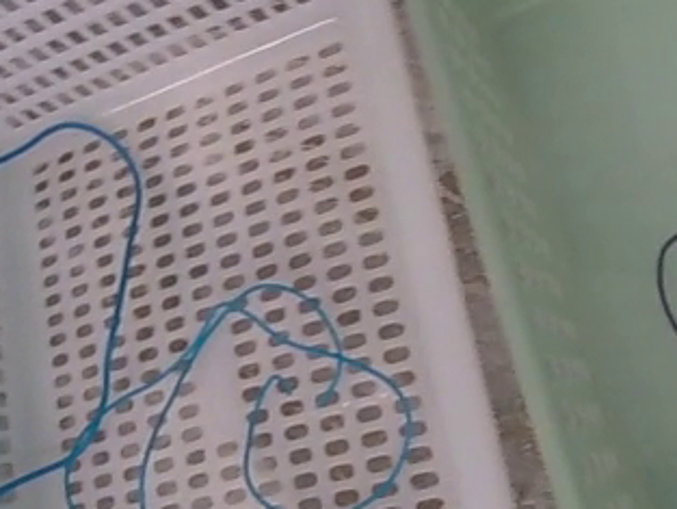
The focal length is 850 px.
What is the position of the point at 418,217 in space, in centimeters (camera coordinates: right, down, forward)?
(2.1, -1.0, 22.2)

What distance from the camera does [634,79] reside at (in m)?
0.30

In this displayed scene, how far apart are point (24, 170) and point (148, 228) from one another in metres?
0.07

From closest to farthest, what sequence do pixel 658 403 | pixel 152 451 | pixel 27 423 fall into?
pixel 658 403 → pixel 152 451 → pixel 27 423

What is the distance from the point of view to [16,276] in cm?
39.8

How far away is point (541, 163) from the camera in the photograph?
0.31m

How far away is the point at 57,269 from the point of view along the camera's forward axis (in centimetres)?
39.6

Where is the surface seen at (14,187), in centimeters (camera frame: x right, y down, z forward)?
(-15.3, -3.2, 40.5)

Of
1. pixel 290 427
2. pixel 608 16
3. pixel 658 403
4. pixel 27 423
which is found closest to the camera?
pixel 658 403

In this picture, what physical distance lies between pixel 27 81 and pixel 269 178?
0.12 m

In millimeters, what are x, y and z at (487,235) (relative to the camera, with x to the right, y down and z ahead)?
(42, -5, 235)

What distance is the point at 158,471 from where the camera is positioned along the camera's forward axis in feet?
1.18

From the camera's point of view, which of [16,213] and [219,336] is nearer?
[219,336]

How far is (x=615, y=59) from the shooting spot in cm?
30.8

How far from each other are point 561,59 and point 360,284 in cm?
11.6

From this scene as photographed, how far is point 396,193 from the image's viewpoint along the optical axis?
0.23m

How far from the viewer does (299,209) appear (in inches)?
13.81

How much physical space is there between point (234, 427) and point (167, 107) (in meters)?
0.15

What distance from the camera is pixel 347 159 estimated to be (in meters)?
0.34

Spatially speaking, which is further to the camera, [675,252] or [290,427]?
[290,427]

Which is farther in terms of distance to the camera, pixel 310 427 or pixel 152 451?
pixel 152 451

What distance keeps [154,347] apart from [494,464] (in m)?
0.20

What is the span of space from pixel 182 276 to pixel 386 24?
17.1cm
